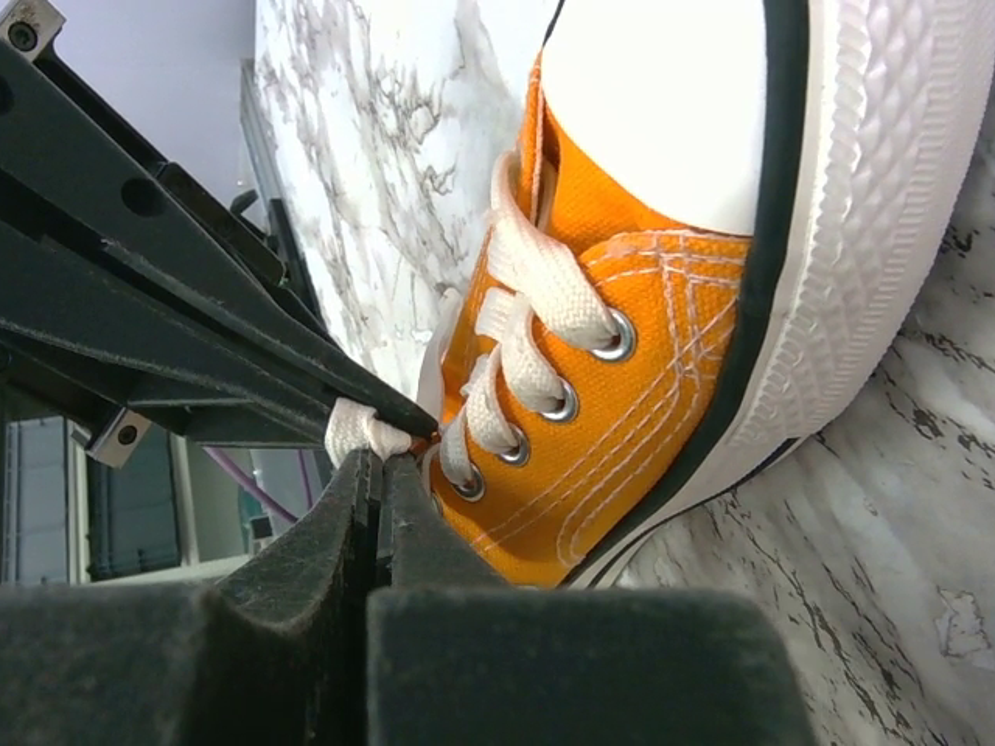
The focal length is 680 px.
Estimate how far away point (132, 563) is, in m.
2.108
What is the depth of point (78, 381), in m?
0.167
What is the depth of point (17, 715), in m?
0.030
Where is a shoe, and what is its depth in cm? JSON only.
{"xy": [728, 179], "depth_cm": 8.5}
